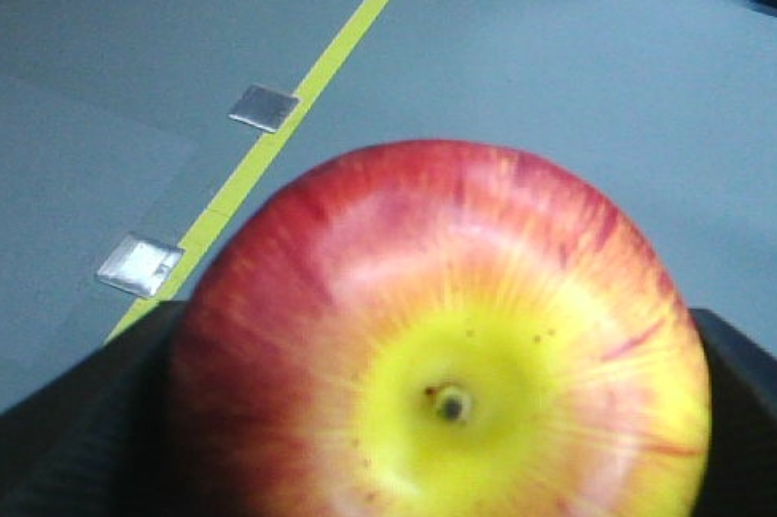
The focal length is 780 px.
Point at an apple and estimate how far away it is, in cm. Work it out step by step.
Position in the image: (438, 365)
Edge pixels: (171, 356), (702, 356)
Apparent span = 702 - 171 = 531 px
Real span: about 7.0 cm
Depth = focal length * real span / apparent span = 780 * 7.0 / 531 = 10.3 cm
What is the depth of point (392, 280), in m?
0.099
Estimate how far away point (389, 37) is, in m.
1.934
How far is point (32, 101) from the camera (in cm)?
173.2
